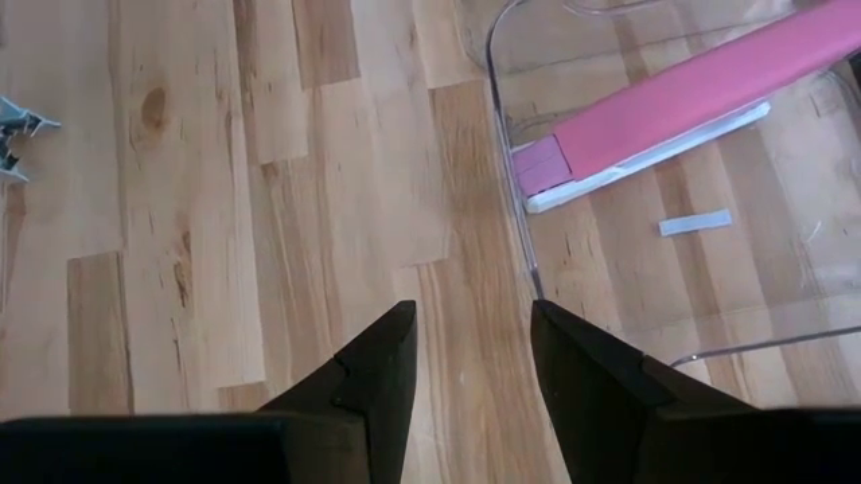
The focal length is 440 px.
Input: Q: how far are the fingertips from the pink stapler? (in inches) Return JSON.
Output: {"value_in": 7}
